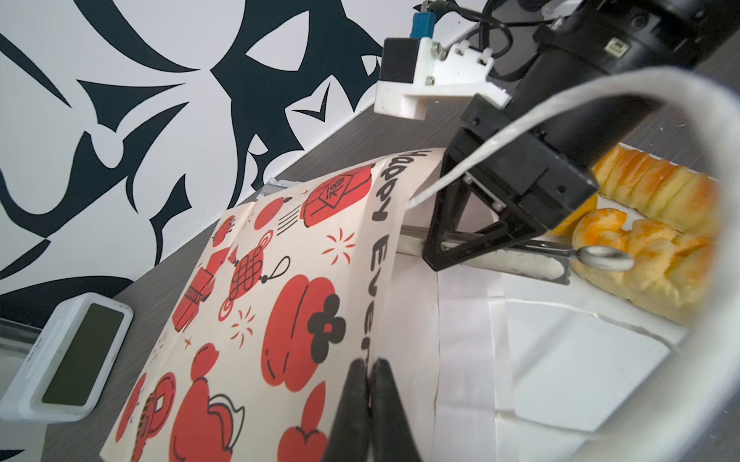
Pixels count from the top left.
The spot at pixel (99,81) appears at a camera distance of 34.6 cm.
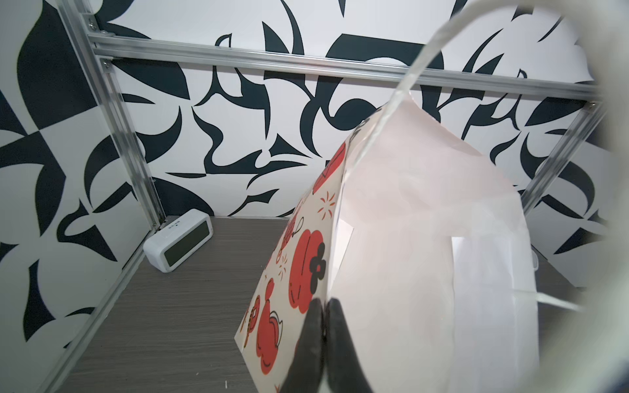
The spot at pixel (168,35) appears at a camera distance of 42.9 cm.
